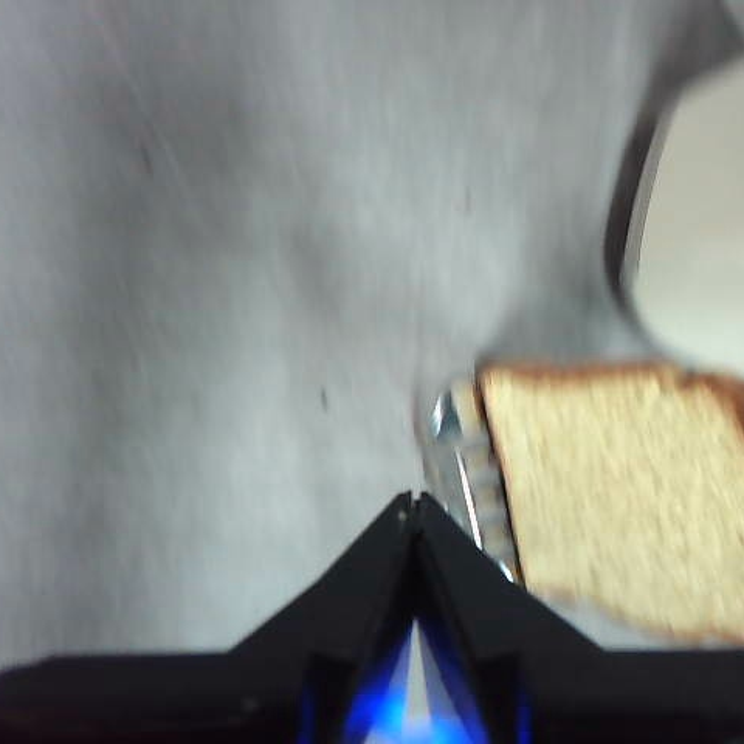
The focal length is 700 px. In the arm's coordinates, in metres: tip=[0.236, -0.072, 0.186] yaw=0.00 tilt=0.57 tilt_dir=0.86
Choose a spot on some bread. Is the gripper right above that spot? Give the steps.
Bread: pixel (657, 489)
Spot straight below the gripper: (250, 462)
Error right in the picture ≈ 0.132 m
Error up in the picture ≈ -0.008 m
Picture right, in the arm's axes = (cos(yaw), sin(yaw)) = (cos(0.00), sin(0.00)) = (1.000, 0.000)
Picture up, in the arm's axes = (-sin(yaw), cos(yaw)) = (0.000, 1.000)
Move = error right × picture right + error up × picture up = 0.132 × (1.000, 0.000) + (-0.008) × (0.000, 1.000) = (0.132, -0.008) m
New position = tip + move = (0.236, -0.072) + (0.132, -0.008) = (0.368, -0.080) m
Distance to move = √(0.132² + (-0.008)²) = 0.132 m
Lined up (within 0.02 m)? 0.132 ≥ 0.02, so no
